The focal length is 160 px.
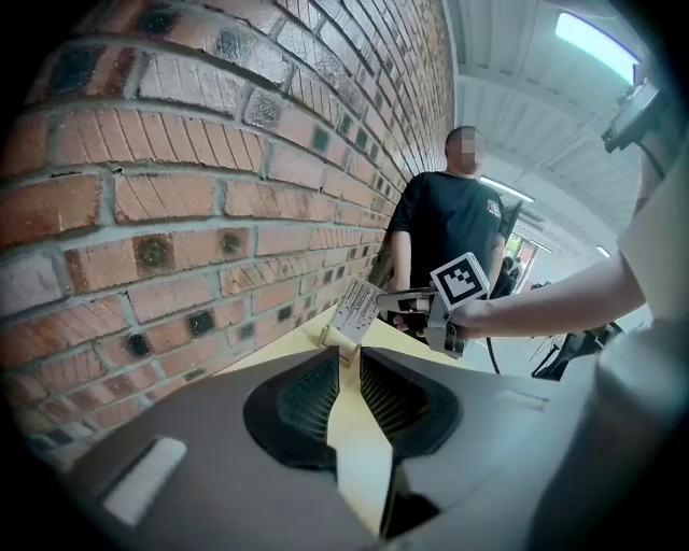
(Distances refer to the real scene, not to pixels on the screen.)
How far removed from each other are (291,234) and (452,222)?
2.065 feet

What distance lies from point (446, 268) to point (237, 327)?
365mm

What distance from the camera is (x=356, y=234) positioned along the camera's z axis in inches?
19.61

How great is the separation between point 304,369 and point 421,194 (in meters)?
0.786

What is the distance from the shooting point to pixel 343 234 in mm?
435

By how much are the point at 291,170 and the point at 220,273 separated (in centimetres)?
18.6

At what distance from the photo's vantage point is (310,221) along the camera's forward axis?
1.015ft

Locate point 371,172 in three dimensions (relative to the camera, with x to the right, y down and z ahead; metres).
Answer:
(0.070, -0.272, 0.413)

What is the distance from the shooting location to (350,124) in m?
0.264

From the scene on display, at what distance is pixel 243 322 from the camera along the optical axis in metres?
0.266

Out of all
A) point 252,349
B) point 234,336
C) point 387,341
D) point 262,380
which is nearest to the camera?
point 262,380

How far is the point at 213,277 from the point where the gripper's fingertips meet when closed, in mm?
214

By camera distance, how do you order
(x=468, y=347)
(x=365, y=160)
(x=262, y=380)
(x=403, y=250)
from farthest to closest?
(x=468, y=347) > (x=403, y=250) > (x=365, y=160) > (x=262, y=380)

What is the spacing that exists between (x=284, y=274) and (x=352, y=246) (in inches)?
10.28

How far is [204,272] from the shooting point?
176 mm

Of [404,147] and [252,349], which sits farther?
[404,147]

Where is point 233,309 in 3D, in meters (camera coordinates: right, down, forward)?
(-0.191, 0.067, 0.237)

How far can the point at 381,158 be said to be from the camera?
419mm

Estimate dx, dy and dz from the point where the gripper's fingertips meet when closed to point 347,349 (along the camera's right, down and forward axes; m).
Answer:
(-0.007, 0.136, 0.255)

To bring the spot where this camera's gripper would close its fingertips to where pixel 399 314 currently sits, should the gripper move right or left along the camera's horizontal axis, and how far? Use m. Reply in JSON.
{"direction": "right", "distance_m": 0.099}

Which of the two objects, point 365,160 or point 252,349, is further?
point 365,160

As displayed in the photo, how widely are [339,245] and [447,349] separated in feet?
1.133

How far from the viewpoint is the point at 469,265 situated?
0.199 meters

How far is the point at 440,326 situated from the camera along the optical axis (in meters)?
0.221

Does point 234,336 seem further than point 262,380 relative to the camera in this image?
Yes

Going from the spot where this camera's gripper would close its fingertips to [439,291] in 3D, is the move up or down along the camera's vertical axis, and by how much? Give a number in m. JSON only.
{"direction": "up", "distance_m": 0.022}

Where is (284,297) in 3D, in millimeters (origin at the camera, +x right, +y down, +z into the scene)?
(-136, 61, 341)
